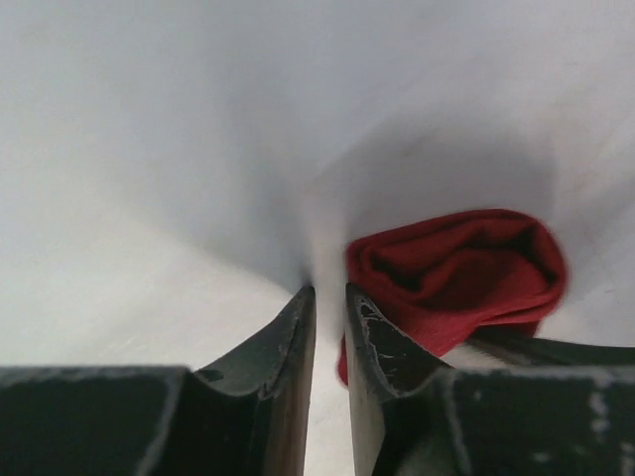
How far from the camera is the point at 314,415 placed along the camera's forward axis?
0.22m

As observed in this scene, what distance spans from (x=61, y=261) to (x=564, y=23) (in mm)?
140

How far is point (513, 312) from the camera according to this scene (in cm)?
14.7

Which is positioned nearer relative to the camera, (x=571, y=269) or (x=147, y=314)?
(x=147, y=314)

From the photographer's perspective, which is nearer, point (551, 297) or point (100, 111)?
point (100, 111)

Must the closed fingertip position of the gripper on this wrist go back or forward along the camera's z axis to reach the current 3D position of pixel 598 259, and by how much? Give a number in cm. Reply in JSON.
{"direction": "forward", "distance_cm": 5.1}

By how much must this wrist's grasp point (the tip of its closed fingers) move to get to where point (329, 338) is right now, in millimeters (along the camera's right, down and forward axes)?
(2, 23, 26)

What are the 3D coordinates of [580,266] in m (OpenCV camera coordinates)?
(0.127, 0.014, 0.200)

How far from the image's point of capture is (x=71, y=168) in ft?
0.31

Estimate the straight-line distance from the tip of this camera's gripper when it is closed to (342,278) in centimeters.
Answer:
0.7

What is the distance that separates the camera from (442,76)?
10.5cm

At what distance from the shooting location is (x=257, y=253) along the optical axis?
128 millimetres

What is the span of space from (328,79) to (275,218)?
4.1cm

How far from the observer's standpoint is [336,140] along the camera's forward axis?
4.28 inches

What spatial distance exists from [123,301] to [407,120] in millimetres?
95

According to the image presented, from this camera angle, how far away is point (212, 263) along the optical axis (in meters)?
0.13

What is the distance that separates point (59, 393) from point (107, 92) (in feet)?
0.23

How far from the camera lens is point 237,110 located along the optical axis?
0.313 ft

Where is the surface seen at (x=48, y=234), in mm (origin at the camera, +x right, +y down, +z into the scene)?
(-64, -1, 103)

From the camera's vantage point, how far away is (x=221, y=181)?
10.7 cm

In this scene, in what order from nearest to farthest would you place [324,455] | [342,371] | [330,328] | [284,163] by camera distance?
[284,163]
[330,328]
[342,371]
[324,455]

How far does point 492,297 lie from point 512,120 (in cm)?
5.8

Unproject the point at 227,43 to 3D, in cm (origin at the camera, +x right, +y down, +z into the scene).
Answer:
(-1.8, -3.9, 8.5)

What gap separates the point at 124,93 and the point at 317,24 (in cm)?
4.1

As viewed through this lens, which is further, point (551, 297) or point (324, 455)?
point (324, 455)

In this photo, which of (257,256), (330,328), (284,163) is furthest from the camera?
(330,328)

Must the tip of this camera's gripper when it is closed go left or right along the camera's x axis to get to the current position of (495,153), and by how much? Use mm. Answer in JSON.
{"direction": "right", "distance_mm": 52}
